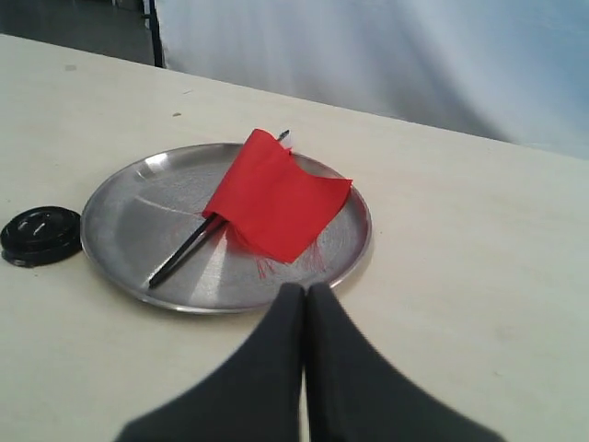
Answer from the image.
(1) Which object, the surface at [540, 220] or the surface at [336, 386], has more distance to the camera?
Solution: the surface at [540, 220]
(2) Tell me the distance between the surface at [210, 216] and the surface at [336, 386].
Solution: 36.9 centimeters
(3) how far is the surface at [508, 141] from the surface at [232, 233] in real life
Solution: 90.8 centimeters
